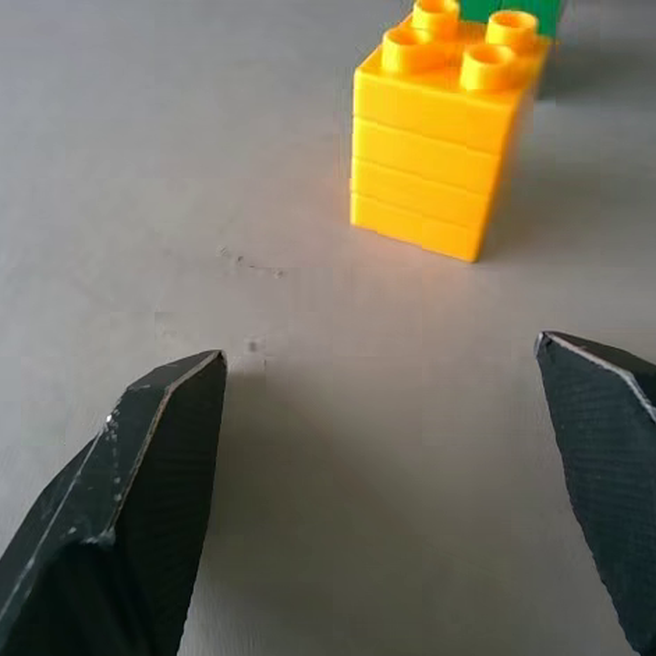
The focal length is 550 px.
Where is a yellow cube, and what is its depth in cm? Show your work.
Pixel: (446, 138)
Edges: (354, 77), (511, 131)
Apparent size = sqrt((511 - 354)**2 + (131 - 77)**2) = 166 px
Actual size ~ 3.3 cm
Depth = focal length * actual size / apparent size = 550 * 3.3 / 166 = 10.9 cm
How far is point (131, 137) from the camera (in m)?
0.156
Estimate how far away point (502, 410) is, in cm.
10.3
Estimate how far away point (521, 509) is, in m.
0.090
